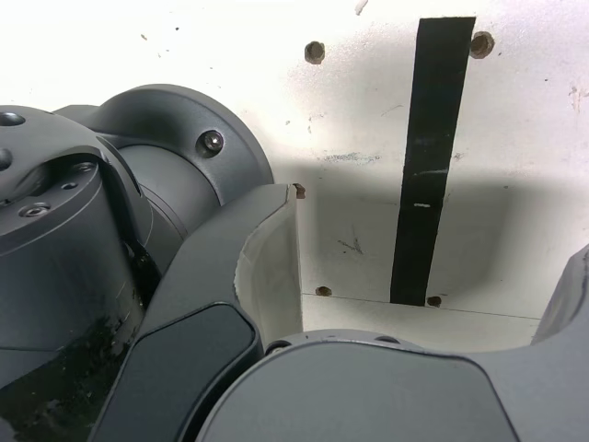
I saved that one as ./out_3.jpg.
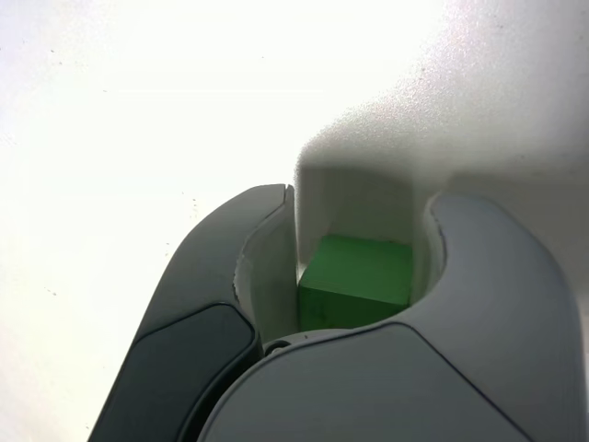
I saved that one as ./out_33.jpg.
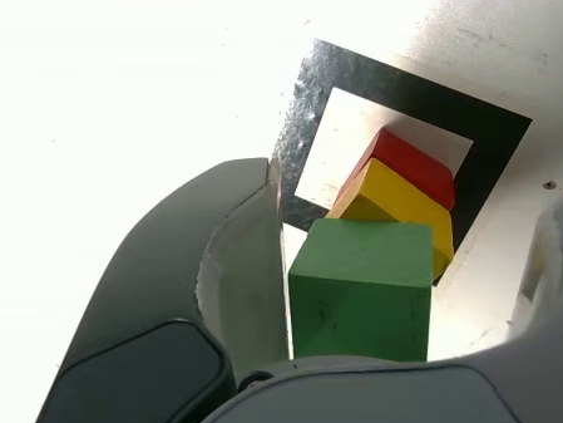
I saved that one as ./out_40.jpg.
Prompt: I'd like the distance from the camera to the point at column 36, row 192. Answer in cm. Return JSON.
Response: {"value_cm": 31.3}

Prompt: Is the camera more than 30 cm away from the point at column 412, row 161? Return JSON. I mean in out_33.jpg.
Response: {"value": false}

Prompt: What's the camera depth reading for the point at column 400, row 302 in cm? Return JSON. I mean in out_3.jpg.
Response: {"value_cm": 21.4}

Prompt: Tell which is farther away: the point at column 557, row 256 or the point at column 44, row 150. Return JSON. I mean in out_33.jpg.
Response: {"value": "point at column 44, row 150"}

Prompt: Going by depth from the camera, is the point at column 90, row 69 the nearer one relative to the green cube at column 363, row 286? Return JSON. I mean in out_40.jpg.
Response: {"value": false}

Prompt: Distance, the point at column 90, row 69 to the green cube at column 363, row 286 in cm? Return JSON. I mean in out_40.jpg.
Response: {"value_cm": 20.8}

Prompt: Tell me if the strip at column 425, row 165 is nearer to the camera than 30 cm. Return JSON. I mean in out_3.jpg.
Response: {"value": true}

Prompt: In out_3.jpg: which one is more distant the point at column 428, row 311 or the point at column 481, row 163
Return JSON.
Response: {"value": "point at column 428, row 311"}

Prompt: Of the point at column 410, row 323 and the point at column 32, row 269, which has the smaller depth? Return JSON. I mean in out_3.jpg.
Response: {"value": "point at column 32, row 269"}

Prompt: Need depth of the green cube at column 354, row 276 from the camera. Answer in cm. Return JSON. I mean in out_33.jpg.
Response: {"value_cm": 13.5}

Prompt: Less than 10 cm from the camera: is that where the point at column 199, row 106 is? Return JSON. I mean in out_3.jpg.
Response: {"value": false}

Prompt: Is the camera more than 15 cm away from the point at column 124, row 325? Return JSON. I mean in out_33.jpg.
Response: {"value": true}

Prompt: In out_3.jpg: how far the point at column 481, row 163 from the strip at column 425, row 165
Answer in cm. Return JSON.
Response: {"value_cm": 2.3}

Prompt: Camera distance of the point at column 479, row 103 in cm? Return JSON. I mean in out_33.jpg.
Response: {"value_cm": 12.1}

